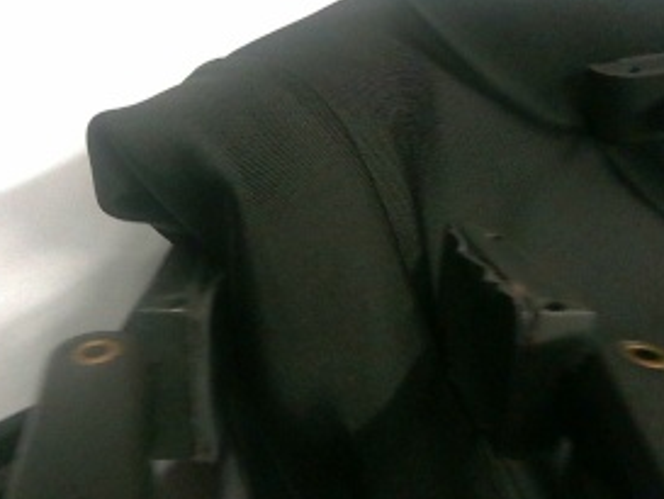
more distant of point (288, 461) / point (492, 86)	Point (492, 86)
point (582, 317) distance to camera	74 millimetres
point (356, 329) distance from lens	94 millimetres
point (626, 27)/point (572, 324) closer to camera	Point (572, 324)
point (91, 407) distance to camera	60 millimetres
